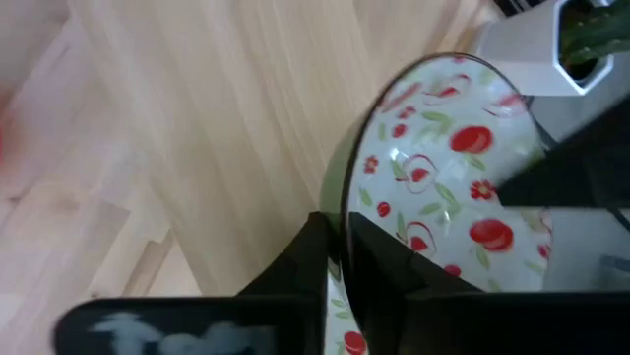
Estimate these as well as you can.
<question>Which lies at the greater depth: pixel (x=413, y=134) or pixel (x=225, y=20)?</question>
<answer>Pixel (x=225, y=20).</answer>
<question>Give me the range from the camera to pixel (x=376, y=258).</question>
<answer>Approx. 7.7 centimetres.</answer>
<question>What's the camera's distance to pixel (x=511, y=227)?</question>
<answer>Approx. 15.3 centimetres.</answer>
<question>What's the 3D distance pixel (x=225, y=20) to pixel (x=376, y=258)?</question>
<answer>Approx. 21.4 centimetres.</answer>
<question>How far into the scene is pixel (x=236, y=239), counting from the camera?</question>
<answer>Approx. 24.4 centimetres.</answer>
<question>Next, the distance between pixel (x=413, y=134) and pixel (x=511, y=227).</question>
<answer>Approx. 6.8 centimetres.</answer>
<question>Can you tell how far pixel (x=266, y=154) is from the camera?</question>
<answer>Approx. 24.9 centimetres.</answer>
<question>How much distance separates the camera from pixel (x=472, y=29)?</question>
<answer>Approx. 52.6 centimetres.</answer>
